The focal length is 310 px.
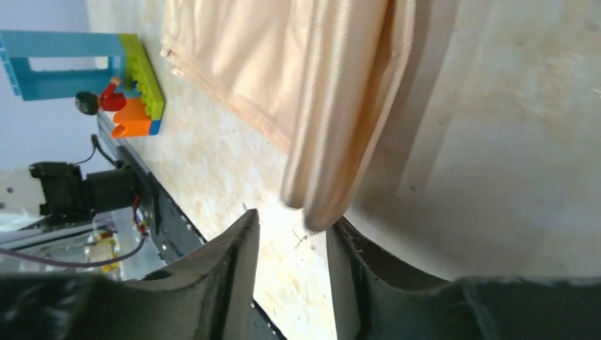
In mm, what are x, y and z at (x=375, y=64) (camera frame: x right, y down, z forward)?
(27, -38, 109)

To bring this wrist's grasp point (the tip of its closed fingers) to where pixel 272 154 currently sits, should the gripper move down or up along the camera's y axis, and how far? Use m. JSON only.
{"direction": "up", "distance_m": 0.032}

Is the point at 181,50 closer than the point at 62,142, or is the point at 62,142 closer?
the point at 181,50

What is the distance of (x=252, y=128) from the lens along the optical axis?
20.2cm

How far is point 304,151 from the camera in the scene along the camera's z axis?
11.3 centimetres

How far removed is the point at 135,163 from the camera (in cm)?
47.2

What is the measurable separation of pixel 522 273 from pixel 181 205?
0.33 meters

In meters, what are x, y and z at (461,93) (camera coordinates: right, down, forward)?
(0.052, -0.026, 0.099)

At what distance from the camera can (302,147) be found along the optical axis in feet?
0.37

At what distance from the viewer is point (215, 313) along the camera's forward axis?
67mm

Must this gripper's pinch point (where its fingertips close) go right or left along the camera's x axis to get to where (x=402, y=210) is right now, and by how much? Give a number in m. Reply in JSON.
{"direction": "right", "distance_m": 0.046}

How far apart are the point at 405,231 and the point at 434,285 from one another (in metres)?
0.07

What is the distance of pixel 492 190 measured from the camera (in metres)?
0.10

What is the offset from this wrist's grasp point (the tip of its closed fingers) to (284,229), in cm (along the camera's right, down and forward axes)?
(-0.6, 1.6, 4.8)

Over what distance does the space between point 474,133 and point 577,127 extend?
25mm

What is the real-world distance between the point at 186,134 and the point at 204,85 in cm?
7.8

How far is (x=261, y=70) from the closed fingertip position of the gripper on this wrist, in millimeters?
87

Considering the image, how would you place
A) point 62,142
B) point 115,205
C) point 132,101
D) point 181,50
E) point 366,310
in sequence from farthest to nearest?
point 62,142 → point 115,205 → point 132,101 → point 181,50 → point 366,310

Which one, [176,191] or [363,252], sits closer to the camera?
[363,252]

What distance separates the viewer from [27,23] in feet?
1.79

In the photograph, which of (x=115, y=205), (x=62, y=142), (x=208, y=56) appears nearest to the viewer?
(x=208, y=56)

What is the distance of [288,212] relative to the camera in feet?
0.62

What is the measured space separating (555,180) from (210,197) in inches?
9.96

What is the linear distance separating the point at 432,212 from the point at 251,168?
13.1 cm

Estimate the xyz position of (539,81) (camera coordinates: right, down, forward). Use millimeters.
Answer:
(65, -25, 83)

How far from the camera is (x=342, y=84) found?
100 millimetres
